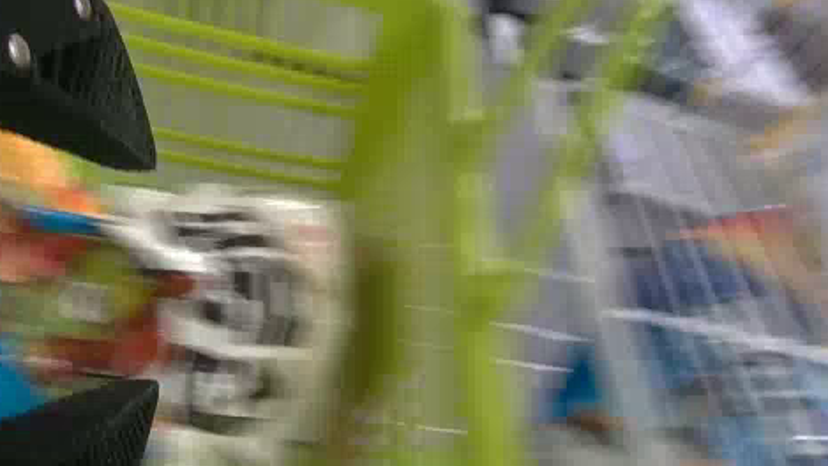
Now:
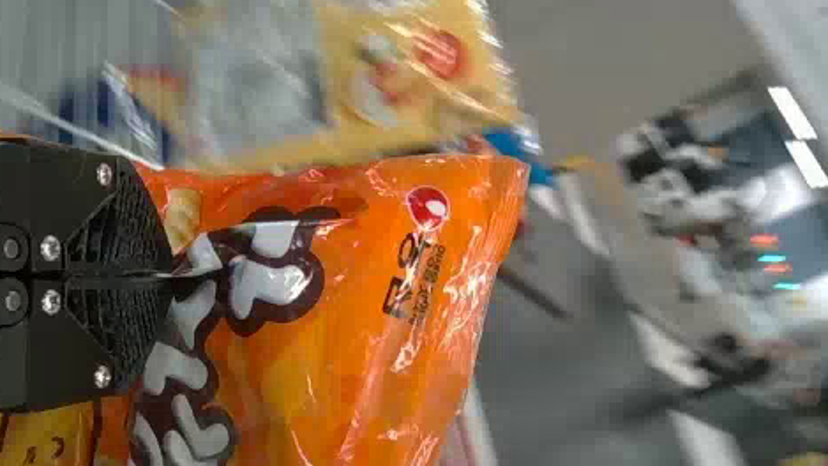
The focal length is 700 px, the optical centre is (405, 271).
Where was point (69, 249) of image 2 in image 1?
moved
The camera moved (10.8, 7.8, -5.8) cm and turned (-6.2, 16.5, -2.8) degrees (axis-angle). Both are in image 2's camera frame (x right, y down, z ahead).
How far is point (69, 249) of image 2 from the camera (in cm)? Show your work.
In image 1: it moved, so can't triangulate
Estimated depth ≈ 13.9 cm
